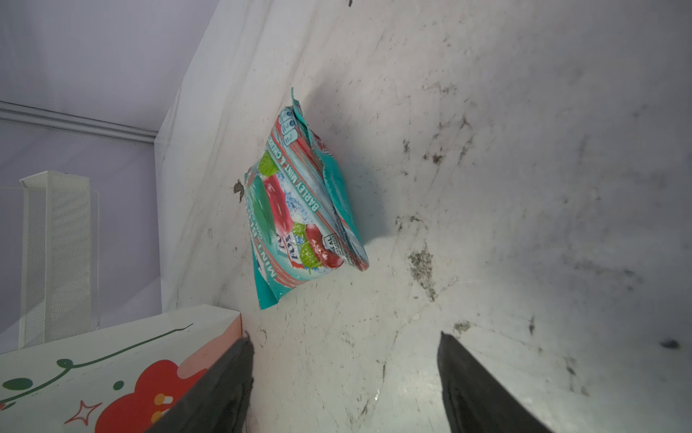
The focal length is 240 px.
- Under 60 cm from my fingertips to the dark stain @ [236, 187]? True or false?
= true
